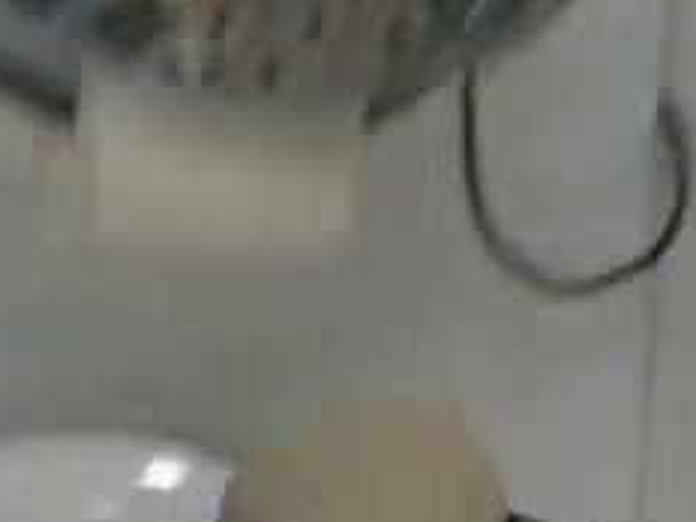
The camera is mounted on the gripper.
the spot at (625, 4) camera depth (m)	0.59
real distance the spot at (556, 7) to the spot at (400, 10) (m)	0.06
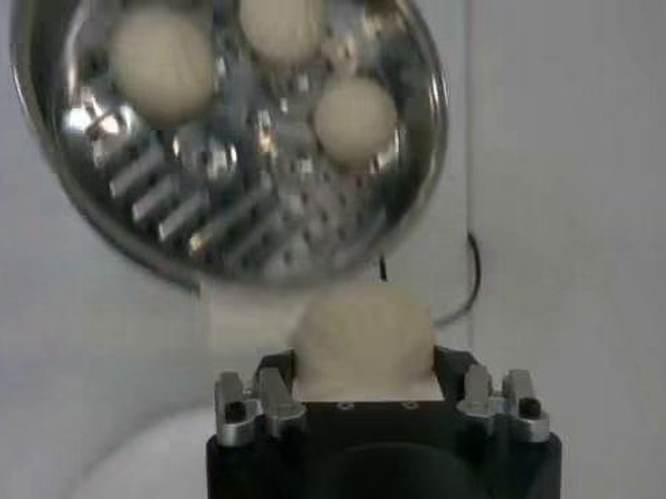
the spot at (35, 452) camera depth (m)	0.41
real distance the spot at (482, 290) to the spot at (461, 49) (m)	0.34
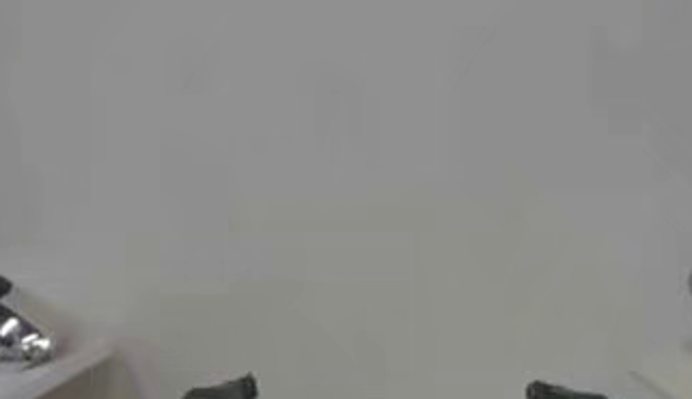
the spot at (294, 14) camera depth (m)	0.66
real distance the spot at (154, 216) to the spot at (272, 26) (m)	0.21
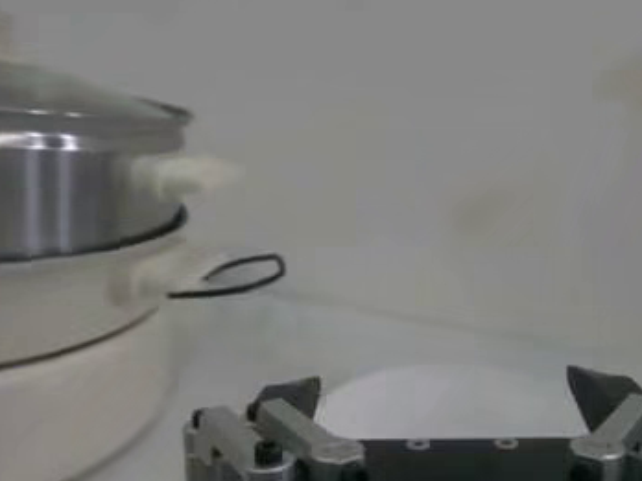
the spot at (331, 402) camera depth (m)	0.47
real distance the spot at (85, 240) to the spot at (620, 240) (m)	0.56
